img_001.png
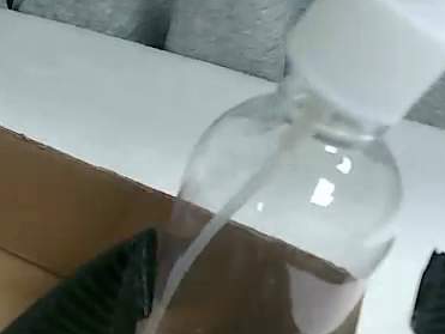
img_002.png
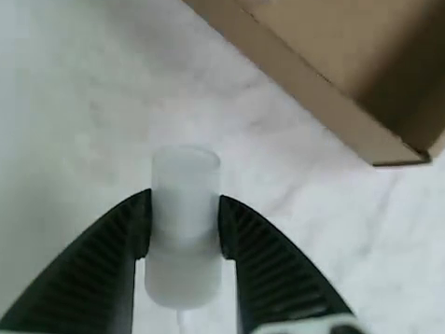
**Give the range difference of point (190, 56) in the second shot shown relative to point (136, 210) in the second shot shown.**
My estimate is 8.7 cm.

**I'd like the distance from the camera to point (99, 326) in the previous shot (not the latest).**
Somewhere near 9.9 cm.

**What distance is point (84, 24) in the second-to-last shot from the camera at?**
45.7 cm.

